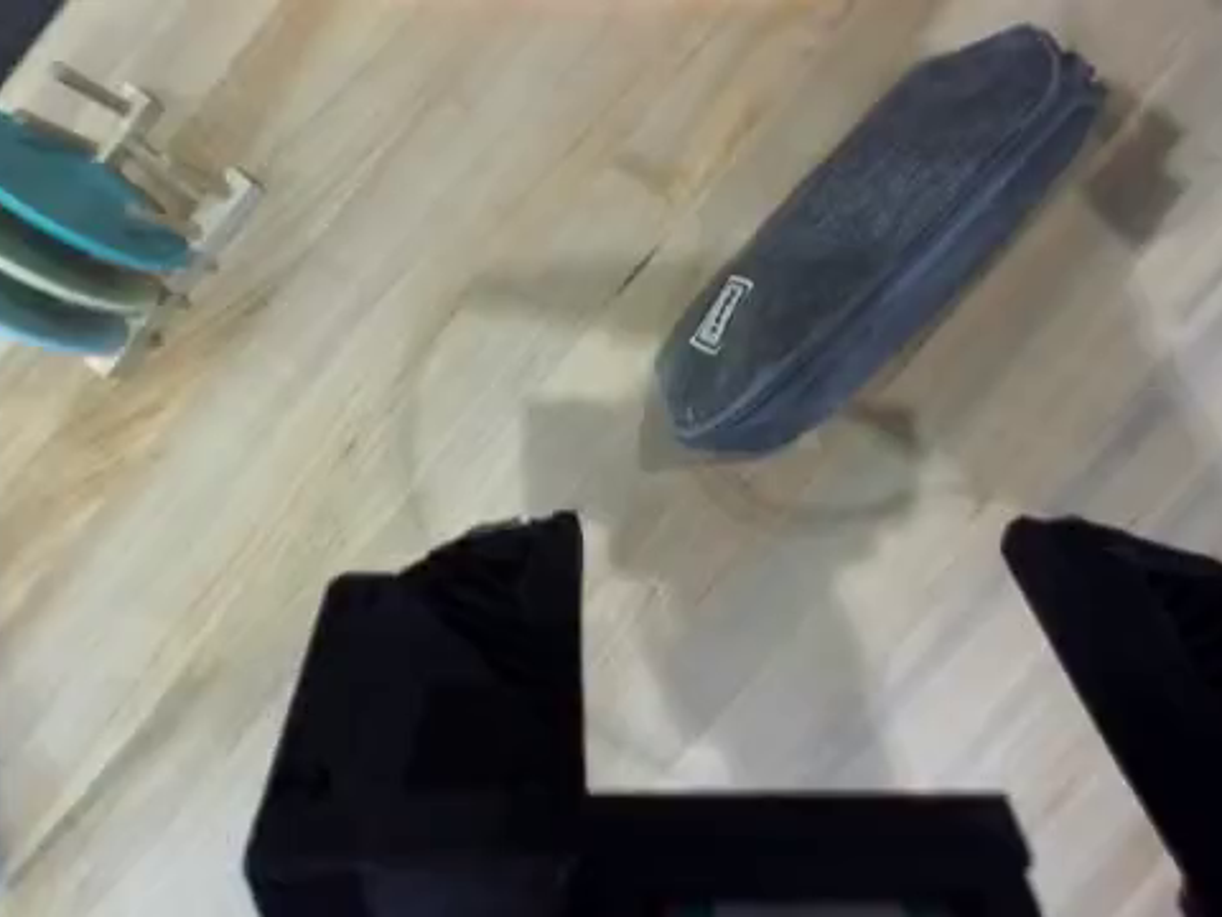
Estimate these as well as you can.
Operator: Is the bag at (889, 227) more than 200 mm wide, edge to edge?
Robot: nope
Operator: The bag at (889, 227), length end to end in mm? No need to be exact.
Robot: 230 mm
